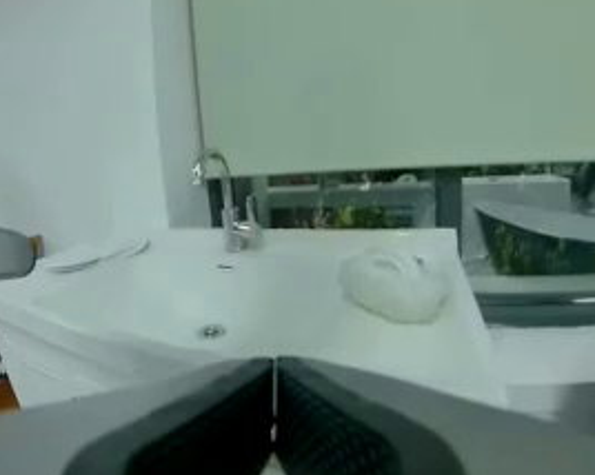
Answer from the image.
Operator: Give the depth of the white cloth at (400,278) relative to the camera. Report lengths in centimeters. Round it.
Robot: 49 centimeters.
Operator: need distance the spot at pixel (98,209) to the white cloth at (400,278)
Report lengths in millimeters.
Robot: Roughly 1001 millimeters in a straight line.
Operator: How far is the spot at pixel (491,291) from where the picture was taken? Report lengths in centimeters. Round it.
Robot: Looks like 117 centimeters.
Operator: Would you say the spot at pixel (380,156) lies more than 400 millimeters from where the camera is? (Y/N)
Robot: Y
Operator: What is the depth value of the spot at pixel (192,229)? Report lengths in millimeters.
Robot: Close to 936 millimeters.
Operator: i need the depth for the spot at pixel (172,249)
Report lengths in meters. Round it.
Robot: 0.89 meters from the camera.
